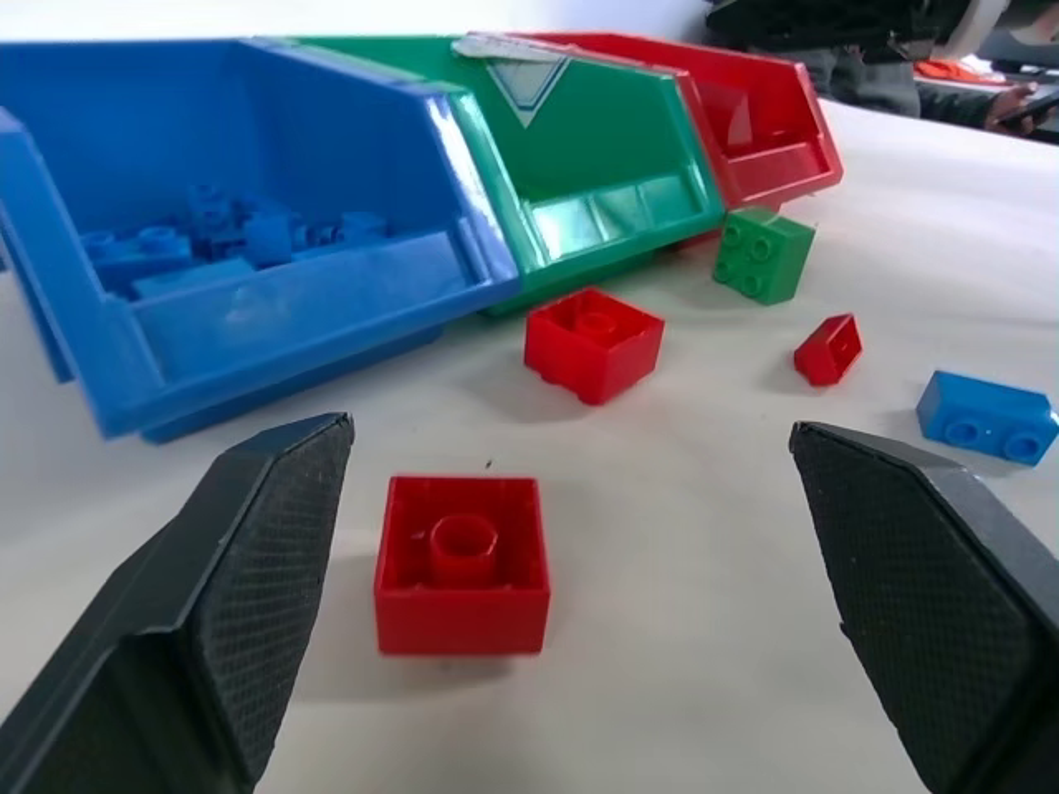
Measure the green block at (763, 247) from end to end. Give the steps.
True size ≈ 3.7 cm
Edge pixels: (747, 295), (775, 213)
Size in pixels = √((775 - 747)² + (295 - 213)²) = 87 px
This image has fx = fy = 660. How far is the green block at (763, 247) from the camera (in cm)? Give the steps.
Distance = focal length × true size / size in pixels = 660 × 3.7 / 87 = 28.1 cm
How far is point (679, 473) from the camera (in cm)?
18.4
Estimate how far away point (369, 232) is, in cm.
23.5
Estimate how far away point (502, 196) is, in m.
0.22
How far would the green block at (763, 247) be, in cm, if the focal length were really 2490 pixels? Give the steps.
Distance = focal length × true size / size in pixels = 2490 × 3.7 / 87 = 105.9 cm
